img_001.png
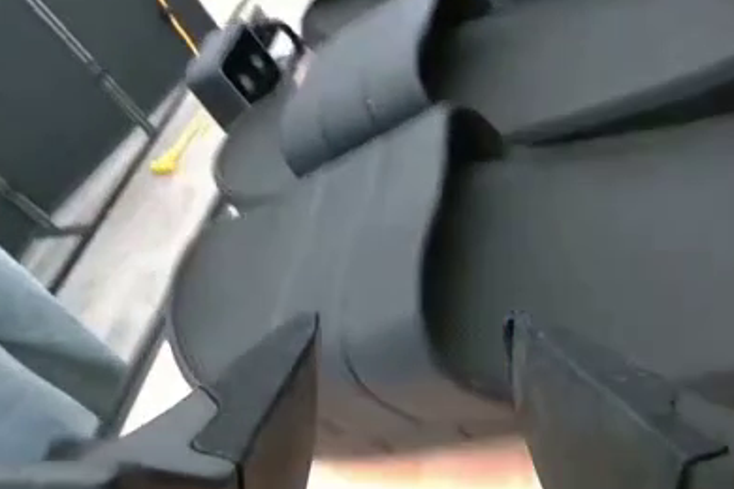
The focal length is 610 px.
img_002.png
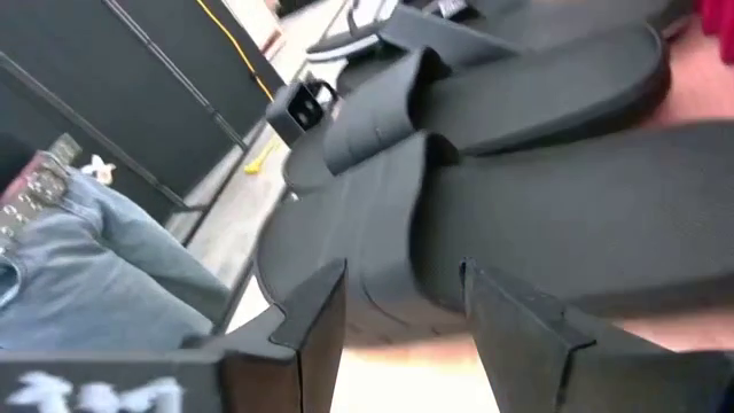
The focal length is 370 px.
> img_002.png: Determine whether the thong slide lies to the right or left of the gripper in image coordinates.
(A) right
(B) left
A
